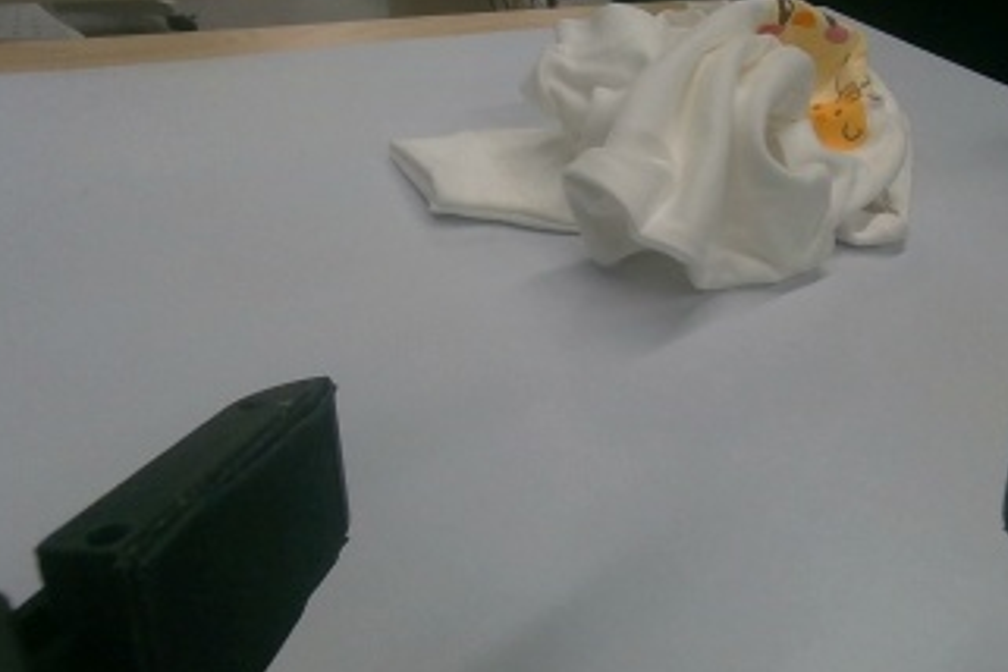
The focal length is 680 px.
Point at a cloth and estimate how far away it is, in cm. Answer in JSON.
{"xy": [720, 155], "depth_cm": 22.6}
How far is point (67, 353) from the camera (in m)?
0.183
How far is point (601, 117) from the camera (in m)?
0.262
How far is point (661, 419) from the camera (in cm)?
20.0
